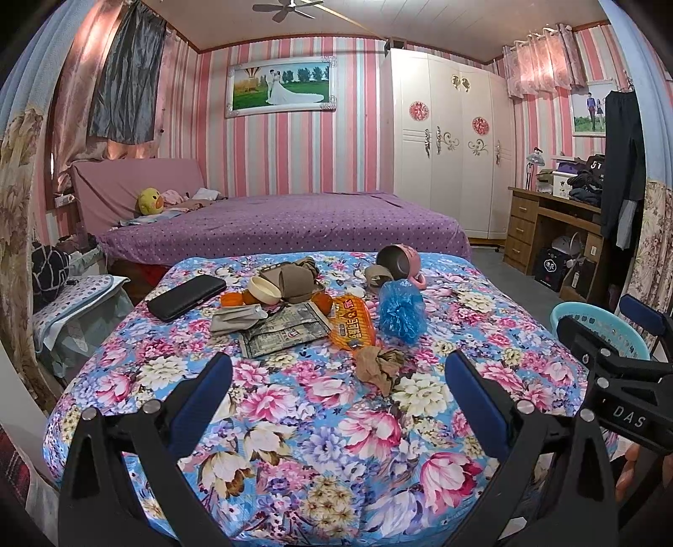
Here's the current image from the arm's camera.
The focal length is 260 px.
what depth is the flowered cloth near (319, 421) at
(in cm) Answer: about 21.3 centimetres
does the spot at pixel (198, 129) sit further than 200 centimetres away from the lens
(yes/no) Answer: yes
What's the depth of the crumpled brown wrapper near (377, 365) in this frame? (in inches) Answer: about 9.7 inches
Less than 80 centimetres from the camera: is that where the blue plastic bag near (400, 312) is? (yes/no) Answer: yes
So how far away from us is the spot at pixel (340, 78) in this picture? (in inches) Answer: about 96.7 inches
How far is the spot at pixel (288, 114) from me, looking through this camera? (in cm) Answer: about 260.6 centimetres
